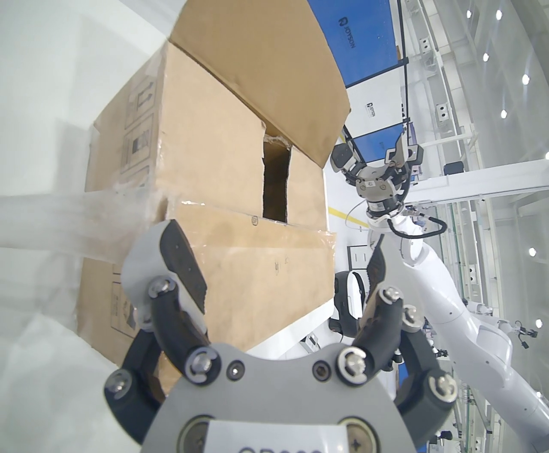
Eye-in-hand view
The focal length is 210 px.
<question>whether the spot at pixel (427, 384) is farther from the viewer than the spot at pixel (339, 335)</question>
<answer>no</answer>
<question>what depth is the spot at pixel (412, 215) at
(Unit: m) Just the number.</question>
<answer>0.388</answer>
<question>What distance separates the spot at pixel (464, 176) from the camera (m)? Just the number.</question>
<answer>4.560</answer>
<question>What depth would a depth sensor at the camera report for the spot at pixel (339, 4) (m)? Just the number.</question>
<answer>1.697</answer>
